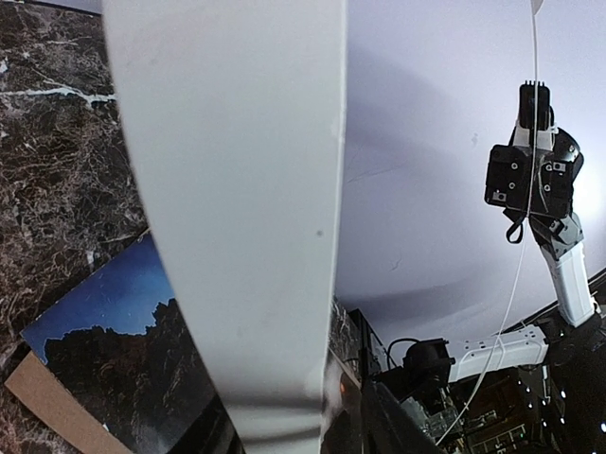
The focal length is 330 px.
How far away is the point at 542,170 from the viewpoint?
0.26 meters

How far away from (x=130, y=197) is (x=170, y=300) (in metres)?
0.10

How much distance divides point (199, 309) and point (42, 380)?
0.14 metres

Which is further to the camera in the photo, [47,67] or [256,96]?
[47,67]

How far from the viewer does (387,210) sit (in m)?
0.62

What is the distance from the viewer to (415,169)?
0.59 meters

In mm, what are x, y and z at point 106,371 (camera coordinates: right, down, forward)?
(-112, 85, 158)

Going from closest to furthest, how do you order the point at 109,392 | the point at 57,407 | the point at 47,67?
the point at 57,407
the point at 109,392
the point at 47,67

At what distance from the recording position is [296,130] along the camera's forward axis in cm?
4.5

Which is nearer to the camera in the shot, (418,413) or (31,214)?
(31,214)

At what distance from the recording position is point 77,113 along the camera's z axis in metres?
0.23

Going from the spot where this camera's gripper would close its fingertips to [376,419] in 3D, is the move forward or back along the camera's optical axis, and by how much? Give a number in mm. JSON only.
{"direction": "back", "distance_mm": 19}

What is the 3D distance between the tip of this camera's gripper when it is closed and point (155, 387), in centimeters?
14.1

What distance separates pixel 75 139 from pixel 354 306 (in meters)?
0.64

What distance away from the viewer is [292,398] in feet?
0.23

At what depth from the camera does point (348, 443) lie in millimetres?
360

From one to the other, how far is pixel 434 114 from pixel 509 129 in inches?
6.58

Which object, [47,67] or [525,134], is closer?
[47,67]

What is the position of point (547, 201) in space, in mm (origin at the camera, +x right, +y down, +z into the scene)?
(255, -26, 259)

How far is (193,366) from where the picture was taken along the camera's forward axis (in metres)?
0.23

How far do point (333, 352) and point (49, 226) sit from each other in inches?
16.73

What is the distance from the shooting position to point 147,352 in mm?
193

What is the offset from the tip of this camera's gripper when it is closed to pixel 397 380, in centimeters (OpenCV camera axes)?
(17.3, 20.8, 40.6)

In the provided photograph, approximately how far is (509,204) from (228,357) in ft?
1.12

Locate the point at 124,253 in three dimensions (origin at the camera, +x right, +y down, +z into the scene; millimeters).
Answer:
(-127, 19, 219)

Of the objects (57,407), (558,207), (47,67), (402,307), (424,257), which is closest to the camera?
(57,407)

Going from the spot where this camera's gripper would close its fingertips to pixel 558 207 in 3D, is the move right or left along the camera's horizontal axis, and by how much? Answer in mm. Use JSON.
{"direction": "right", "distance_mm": 270}
